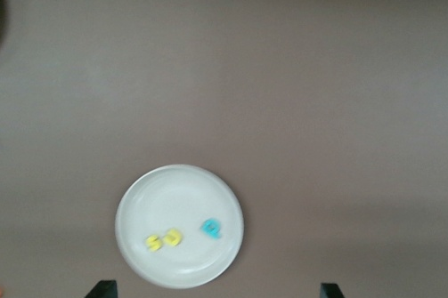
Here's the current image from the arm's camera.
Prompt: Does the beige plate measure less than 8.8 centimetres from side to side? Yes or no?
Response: no

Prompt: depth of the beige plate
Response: 56.3 centimetres

